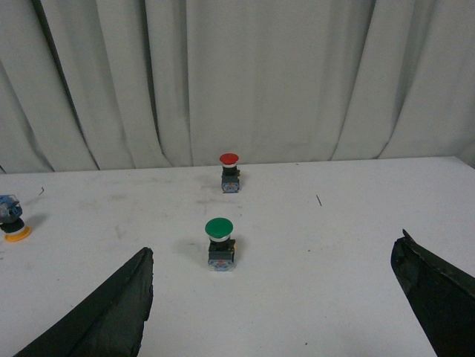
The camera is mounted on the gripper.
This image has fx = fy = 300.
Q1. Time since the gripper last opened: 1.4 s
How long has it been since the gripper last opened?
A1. It has been 1.4 s since the gripper last opened.

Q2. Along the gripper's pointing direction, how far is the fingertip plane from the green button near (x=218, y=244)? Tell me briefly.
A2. I'd say 0.227 m.

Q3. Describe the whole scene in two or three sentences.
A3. Two push-button switches, one with a green cap and one with a red cap, stand on a white surface in front of a pale grey curtain. Another small part with a blue and grey body and an orange-yellow ring is at the left edge. Two dark gripper fingers reach in from the lower corners.

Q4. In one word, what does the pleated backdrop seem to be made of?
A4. Fabric

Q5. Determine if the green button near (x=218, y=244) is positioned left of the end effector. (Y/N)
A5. Y

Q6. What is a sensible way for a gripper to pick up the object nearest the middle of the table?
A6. Grip its base from the sides.

